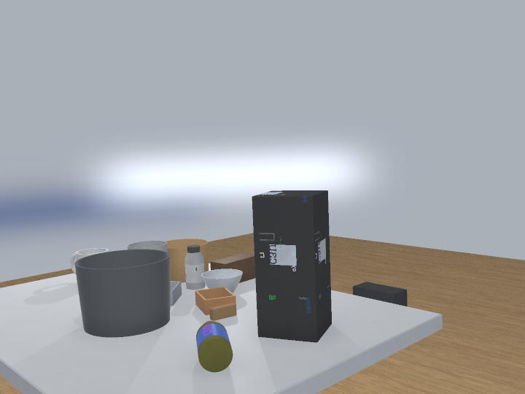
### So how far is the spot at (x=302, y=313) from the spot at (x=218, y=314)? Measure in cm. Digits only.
20.2

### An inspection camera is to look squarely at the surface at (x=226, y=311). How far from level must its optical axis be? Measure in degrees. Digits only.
0

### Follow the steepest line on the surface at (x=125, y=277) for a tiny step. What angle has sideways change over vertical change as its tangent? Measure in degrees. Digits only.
3

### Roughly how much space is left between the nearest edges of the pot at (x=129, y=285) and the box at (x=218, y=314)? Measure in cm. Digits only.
7.5

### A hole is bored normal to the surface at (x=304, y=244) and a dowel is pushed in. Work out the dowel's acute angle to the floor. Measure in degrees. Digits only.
0

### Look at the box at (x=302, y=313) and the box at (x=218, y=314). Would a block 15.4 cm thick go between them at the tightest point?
no

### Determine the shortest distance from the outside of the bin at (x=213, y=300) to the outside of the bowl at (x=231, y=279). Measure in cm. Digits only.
1.4

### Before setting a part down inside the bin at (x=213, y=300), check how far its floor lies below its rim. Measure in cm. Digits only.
2.6

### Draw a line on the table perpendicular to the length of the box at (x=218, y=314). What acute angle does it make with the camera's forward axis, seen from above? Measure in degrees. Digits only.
33

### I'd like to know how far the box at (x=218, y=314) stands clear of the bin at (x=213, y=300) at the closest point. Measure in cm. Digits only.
1.7

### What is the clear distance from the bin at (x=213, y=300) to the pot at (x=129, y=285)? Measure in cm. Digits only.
6.3

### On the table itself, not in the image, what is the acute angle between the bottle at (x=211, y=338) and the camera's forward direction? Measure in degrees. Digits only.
9

